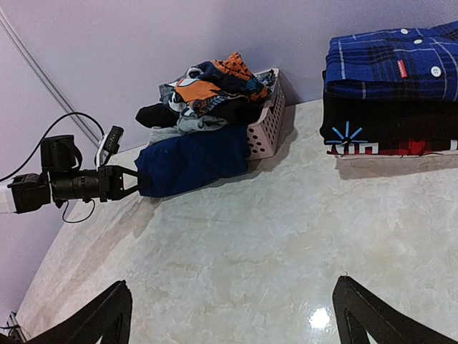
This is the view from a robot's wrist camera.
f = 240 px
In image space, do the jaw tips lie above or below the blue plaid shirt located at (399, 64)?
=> below
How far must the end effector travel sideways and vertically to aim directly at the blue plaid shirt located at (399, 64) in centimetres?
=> 19.6 cm to the right, 10.8 cm up
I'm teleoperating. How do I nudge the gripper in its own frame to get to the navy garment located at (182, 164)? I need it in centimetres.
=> 8.9 cm to the left, 9.1 cm down, 35.4 cm forward
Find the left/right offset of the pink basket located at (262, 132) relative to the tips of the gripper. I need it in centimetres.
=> 5.3 cm to the right
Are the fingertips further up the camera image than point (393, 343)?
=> yes
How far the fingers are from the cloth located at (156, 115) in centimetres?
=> 42.8 cm
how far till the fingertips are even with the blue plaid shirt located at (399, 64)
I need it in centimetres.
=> 18.5 cm
